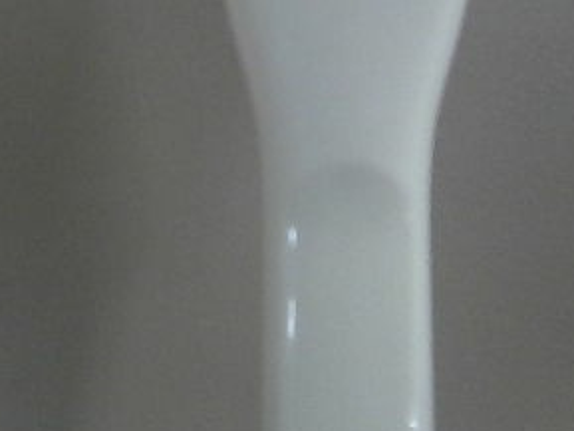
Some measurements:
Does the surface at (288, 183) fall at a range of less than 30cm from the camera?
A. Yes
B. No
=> A
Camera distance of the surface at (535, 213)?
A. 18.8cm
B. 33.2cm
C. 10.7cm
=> B
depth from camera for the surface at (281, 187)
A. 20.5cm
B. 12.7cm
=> B
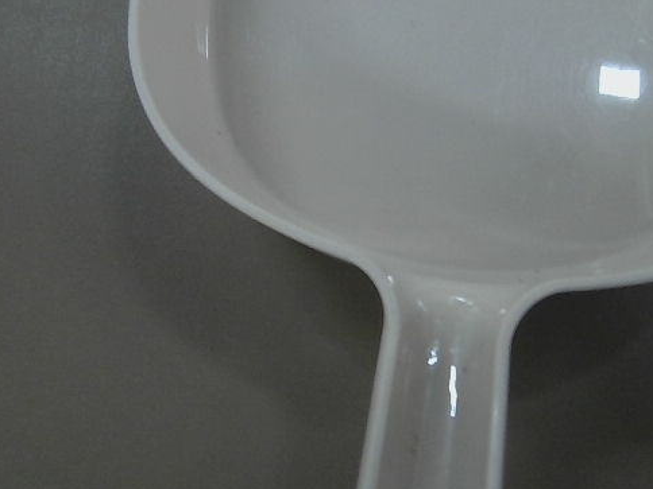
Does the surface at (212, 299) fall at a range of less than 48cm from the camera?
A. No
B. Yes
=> B
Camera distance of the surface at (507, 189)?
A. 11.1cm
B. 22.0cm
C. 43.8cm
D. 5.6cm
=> B
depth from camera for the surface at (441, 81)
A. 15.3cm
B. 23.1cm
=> B
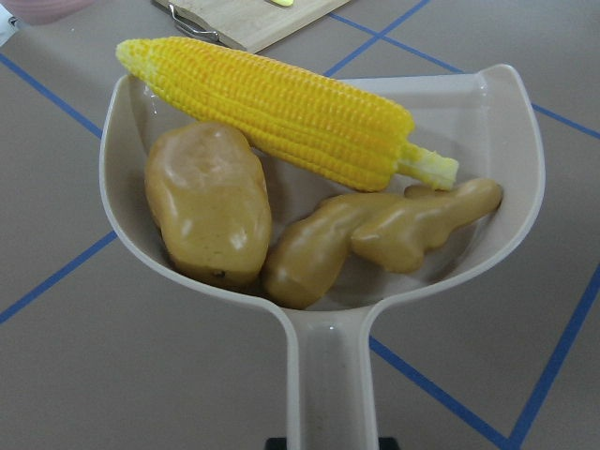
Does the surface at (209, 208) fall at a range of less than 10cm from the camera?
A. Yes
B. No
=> B
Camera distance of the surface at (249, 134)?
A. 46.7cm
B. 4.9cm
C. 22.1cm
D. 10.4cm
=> C
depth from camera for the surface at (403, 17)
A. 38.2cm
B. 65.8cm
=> B
